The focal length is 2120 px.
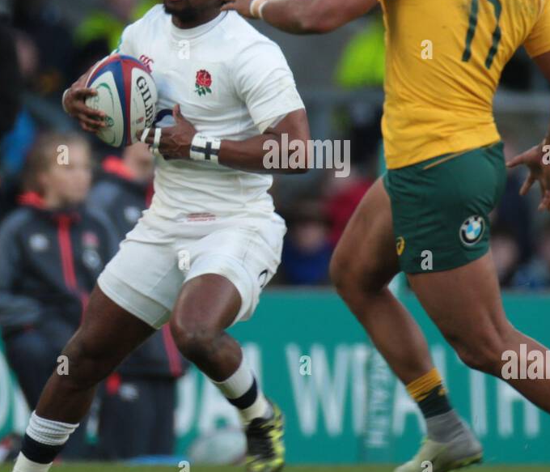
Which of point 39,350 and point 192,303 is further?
point 39,350

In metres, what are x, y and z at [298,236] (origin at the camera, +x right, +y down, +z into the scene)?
(0.17, 0.00, 14.80)

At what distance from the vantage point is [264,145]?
811 cm

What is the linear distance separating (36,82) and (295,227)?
234 cm

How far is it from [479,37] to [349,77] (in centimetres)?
837

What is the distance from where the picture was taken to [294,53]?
704 inches

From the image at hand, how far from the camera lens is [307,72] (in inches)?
712

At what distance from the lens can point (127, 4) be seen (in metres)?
15.7

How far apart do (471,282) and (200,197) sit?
1129 mm

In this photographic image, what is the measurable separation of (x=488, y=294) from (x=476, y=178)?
453 mm

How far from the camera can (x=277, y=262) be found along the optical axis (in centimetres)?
856

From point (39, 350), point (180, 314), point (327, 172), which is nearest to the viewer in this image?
point (180, 314)

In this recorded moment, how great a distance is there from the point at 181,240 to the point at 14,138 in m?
6.56

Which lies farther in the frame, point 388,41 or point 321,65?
point 321,65

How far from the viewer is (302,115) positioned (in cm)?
821

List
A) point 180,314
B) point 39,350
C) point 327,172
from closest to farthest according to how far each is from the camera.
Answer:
point 180,314 → point 39,350 → point 327,172

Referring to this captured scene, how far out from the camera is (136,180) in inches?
515

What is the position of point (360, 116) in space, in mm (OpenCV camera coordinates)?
(633, -882, 15681)

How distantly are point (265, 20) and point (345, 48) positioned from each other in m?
10.8

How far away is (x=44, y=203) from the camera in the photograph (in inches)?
496

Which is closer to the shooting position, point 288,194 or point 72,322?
point 72,322

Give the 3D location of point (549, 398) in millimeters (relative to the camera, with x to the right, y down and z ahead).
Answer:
(1024, 606, 7894)

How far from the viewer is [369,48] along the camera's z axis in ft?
54.0
